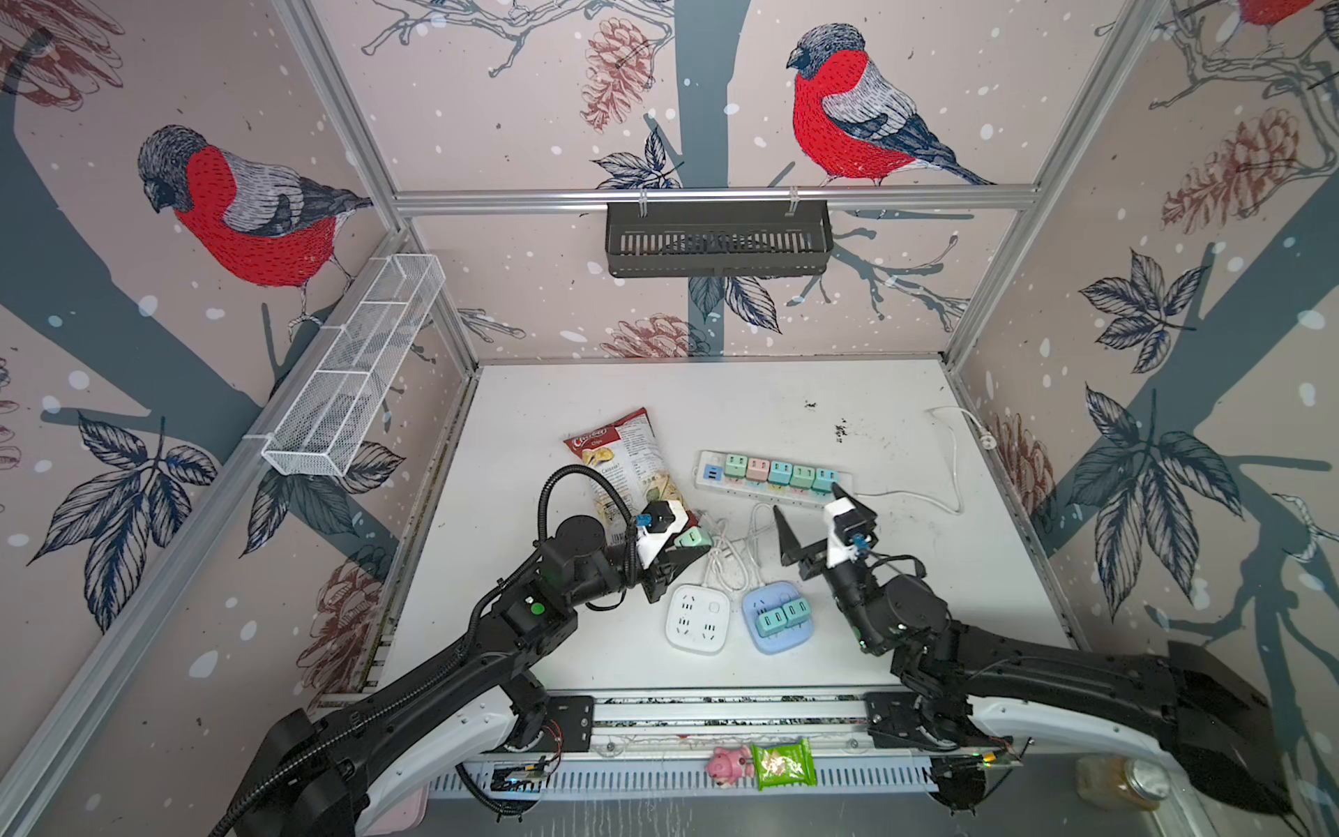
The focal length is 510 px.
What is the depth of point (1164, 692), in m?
0.457
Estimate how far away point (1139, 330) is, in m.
0.724
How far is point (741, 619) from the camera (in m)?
0.841
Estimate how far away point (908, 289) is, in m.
1.137
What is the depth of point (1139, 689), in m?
0.468
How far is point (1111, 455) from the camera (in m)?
0.787
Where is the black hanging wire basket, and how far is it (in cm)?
(645, 239), 95.6 cm
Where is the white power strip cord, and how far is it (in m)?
(989, 441), 1.104 m
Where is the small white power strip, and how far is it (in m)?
(752, 404), 1.133 m
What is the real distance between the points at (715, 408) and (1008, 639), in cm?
69.1
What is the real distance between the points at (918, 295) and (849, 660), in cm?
77.9
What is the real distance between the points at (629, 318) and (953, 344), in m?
0.783
